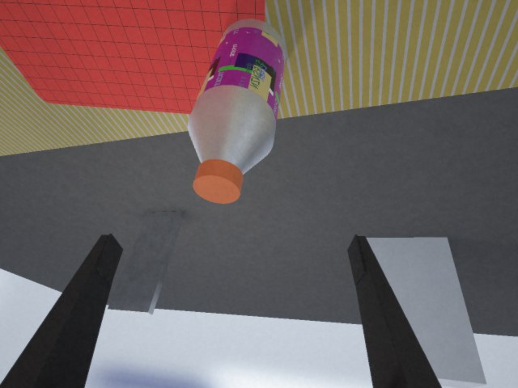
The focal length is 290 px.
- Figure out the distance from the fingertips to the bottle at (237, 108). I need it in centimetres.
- 9.2 centimeters
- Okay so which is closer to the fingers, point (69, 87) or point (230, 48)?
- Point (230, 48)
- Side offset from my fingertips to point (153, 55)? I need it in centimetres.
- Left: 9.4 centimeters
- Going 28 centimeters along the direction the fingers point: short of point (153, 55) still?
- No
